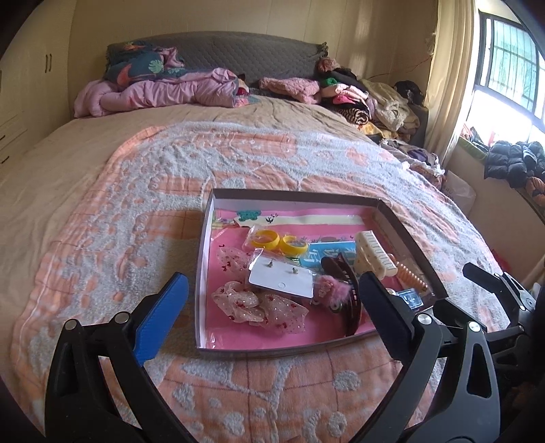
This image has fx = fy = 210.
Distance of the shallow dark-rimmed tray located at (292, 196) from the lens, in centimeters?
32.8 cm.
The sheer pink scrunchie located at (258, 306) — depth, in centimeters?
About 17.7 cm.
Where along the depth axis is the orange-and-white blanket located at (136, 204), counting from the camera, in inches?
Approximately 11.7 in.
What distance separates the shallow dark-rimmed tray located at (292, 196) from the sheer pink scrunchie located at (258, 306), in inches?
Somewhere around 7.6 in.
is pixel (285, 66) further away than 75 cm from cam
Yes.
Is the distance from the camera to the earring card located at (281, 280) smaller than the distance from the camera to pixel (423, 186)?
Yes.
